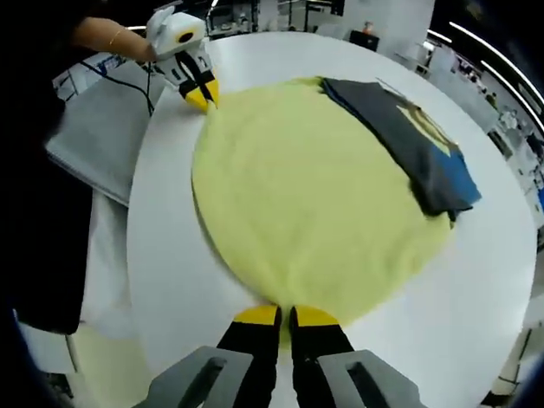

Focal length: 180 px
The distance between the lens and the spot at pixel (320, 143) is 19.3 cm.
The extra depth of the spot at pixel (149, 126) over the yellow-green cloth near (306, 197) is 10.7 cm.
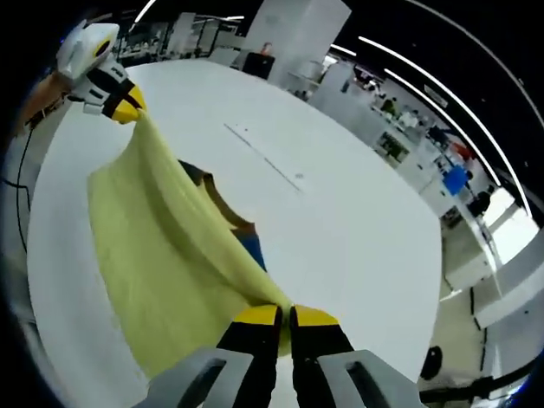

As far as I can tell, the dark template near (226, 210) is 26.6 cm from the camera.
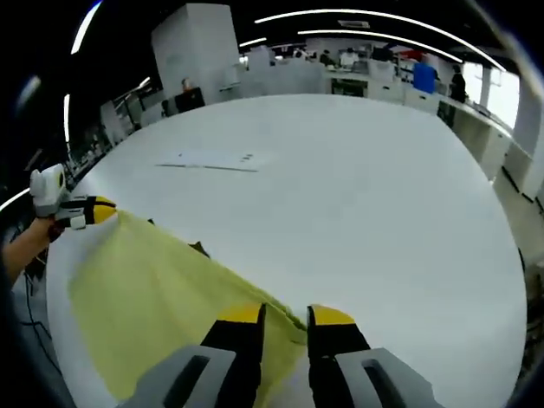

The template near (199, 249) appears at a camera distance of 17.0 cm.
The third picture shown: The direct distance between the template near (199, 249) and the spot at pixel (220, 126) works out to 43.8 cm.
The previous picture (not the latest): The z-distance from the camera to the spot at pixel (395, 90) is 421.8 cm.
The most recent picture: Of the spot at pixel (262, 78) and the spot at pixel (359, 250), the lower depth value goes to the spot at pixel (359, 250).
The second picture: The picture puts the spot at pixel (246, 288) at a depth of 11.7 cm.
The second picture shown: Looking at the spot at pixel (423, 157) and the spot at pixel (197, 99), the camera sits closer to the spot at pixel (197, 99).
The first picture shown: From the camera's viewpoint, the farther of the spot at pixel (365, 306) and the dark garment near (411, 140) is the dark garment near (411, 140).
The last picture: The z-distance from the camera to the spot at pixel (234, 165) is 29.6 cm.
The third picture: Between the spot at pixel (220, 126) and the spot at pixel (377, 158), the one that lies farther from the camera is the spot at pixel (220, 126).
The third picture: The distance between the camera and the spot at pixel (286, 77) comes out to 73.9 cm.
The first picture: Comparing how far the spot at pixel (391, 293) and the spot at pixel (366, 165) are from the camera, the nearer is the spot at pixel (391, 293).
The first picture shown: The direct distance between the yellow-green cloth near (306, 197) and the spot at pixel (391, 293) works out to 10.7 cm.
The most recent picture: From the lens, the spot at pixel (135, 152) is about 62.4 cm away.
